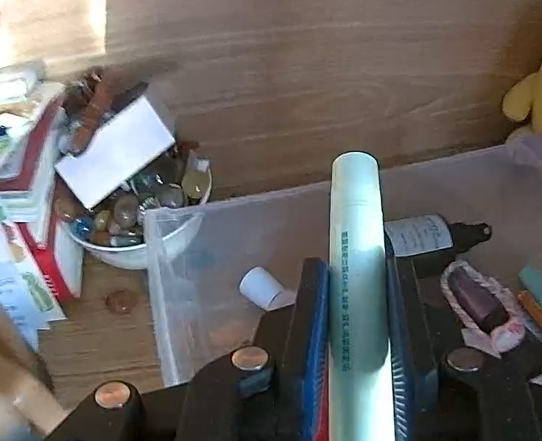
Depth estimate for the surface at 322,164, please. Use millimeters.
386
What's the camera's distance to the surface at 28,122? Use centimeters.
20.8
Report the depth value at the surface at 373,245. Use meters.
0.122
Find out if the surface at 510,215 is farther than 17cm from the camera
yes
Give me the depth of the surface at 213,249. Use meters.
0.271
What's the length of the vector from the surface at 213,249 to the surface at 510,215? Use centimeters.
21.7
